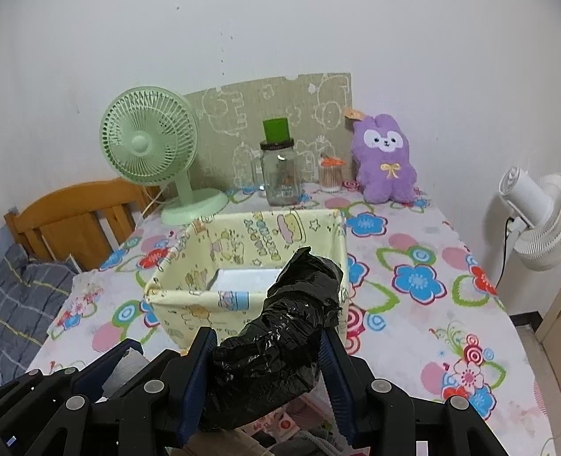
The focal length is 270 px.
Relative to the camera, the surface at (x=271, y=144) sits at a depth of 21.3 in.
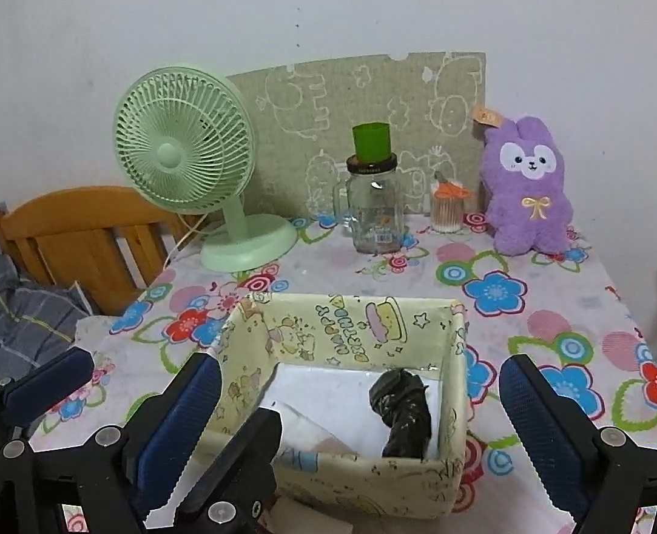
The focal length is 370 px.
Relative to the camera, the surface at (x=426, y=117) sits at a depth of 22.2 in.
